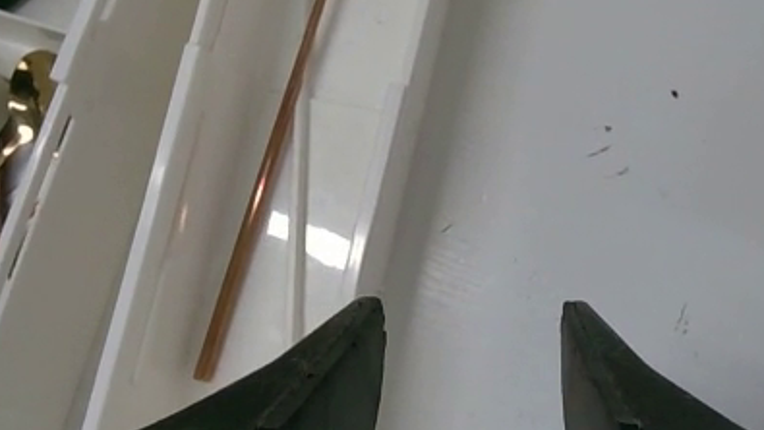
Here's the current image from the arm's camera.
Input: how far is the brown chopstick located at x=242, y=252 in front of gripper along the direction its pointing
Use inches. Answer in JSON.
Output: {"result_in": 5.4}
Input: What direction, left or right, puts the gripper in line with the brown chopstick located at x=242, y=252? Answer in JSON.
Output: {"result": "left"}
